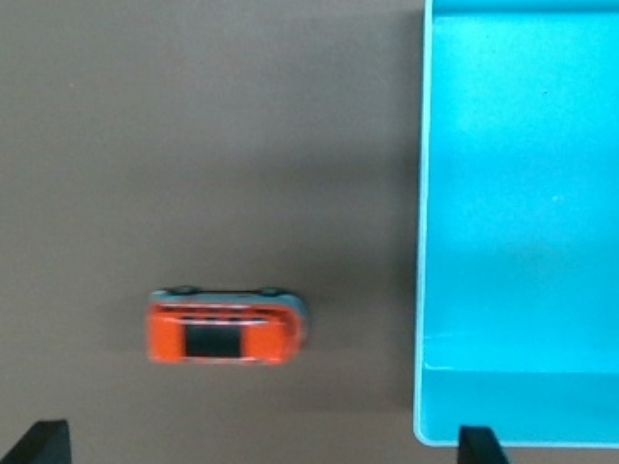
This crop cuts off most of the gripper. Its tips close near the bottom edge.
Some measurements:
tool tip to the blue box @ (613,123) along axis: 36.0 cm
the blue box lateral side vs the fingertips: right
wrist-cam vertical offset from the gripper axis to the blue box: 8.1 cm up
